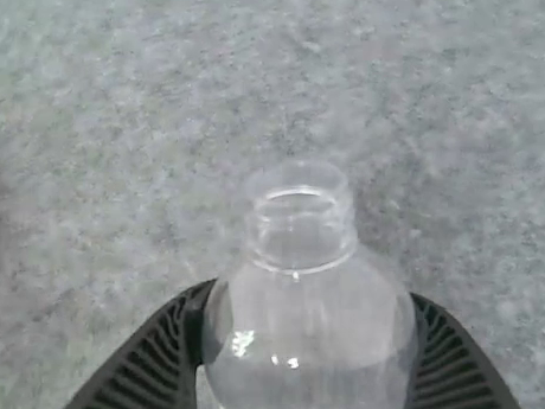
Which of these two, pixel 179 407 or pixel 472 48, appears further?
pixel 472 48

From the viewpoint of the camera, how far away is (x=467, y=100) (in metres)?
0.283

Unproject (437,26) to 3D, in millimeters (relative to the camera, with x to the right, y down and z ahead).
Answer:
(94, -102, 302)

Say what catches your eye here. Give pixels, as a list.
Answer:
- uncapped bottle (307, 339)

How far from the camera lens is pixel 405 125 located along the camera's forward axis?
0.281 meters

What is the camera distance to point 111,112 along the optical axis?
0.990 feet

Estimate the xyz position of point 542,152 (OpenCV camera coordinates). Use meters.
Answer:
(0.139, -0.027, 0.268)

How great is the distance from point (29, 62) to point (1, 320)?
0.485 feet

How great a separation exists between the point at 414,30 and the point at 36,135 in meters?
0.217

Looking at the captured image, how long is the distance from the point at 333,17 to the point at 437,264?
0.157 meters

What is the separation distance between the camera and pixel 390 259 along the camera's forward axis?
255 millimetres

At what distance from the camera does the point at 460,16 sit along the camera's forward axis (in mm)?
303

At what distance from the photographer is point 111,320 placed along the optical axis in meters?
0.260

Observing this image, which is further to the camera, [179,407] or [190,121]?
[190,121]

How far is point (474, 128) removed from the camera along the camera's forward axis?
0.276 metres

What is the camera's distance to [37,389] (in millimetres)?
252

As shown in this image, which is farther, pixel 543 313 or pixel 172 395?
pixel 543 313
